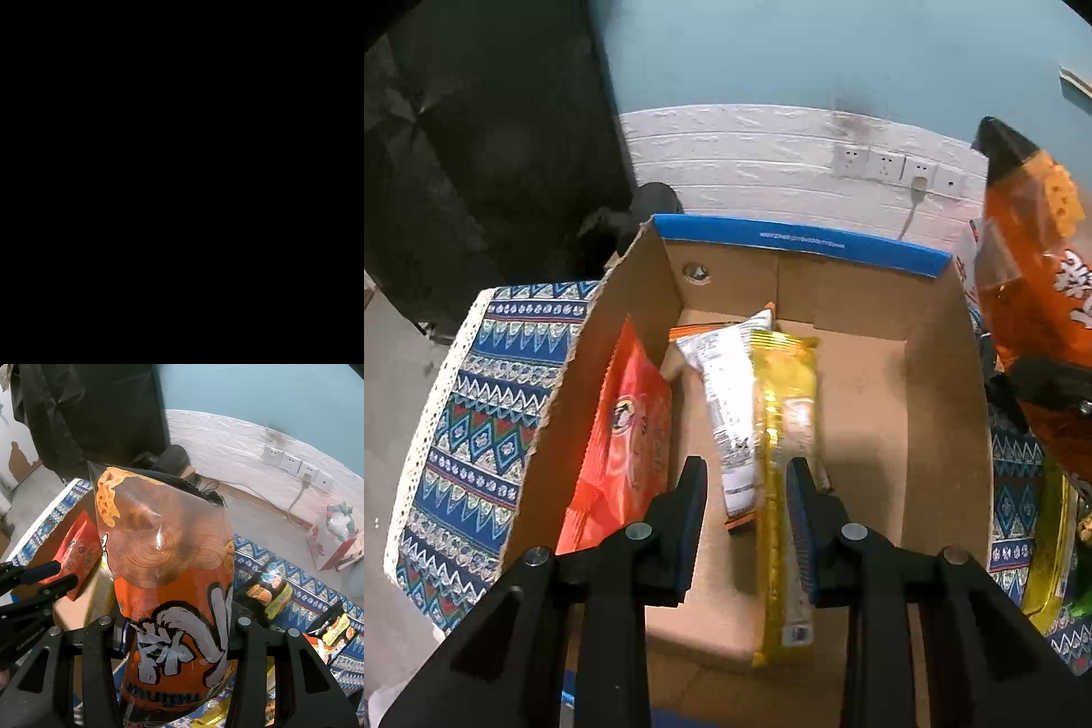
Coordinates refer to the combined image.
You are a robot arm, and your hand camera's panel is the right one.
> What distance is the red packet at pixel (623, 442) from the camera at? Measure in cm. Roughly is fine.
18 cm
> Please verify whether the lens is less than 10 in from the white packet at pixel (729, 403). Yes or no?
yes
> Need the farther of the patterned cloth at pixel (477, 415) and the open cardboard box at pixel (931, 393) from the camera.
the patterned cloth
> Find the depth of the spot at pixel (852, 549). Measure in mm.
68 mm
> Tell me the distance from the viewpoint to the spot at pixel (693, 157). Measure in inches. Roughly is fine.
29 in
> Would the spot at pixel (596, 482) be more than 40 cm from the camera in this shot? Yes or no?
no
